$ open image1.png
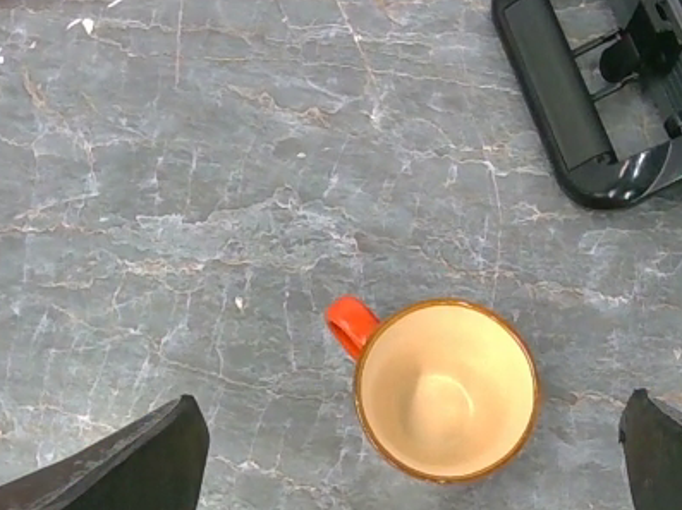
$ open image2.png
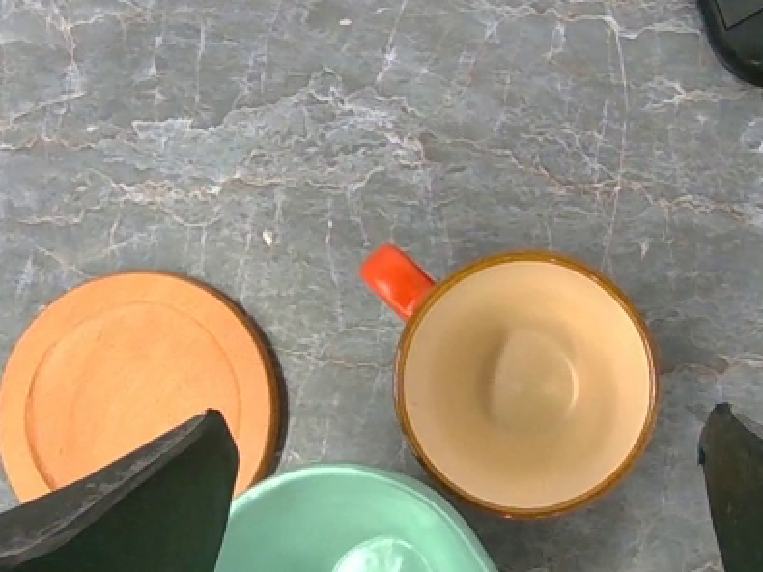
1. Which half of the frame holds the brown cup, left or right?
right
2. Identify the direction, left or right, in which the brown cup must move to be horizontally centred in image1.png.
left
